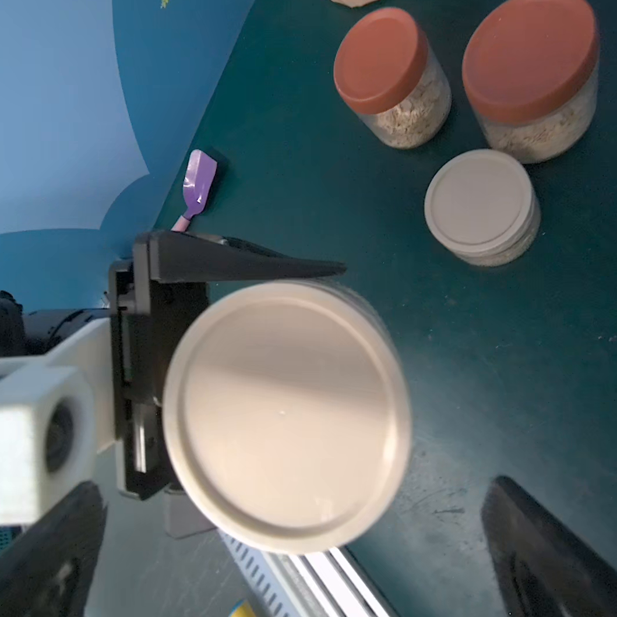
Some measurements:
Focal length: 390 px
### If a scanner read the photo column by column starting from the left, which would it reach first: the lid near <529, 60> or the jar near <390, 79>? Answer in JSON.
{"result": "the jar"}

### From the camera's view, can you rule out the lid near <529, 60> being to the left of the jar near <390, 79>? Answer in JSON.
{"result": "yes"}

